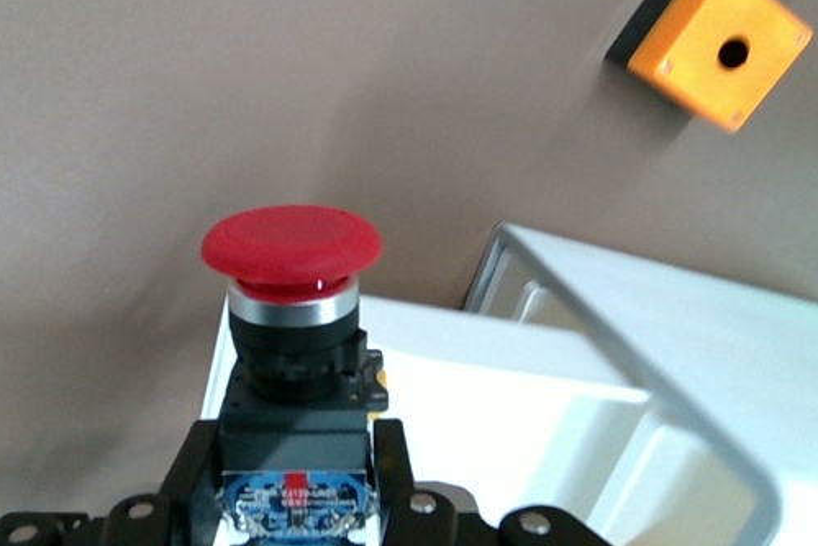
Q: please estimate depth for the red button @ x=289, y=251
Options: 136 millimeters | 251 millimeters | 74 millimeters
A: 136 millimeters
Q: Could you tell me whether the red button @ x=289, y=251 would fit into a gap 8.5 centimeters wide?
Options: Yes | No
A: Yes
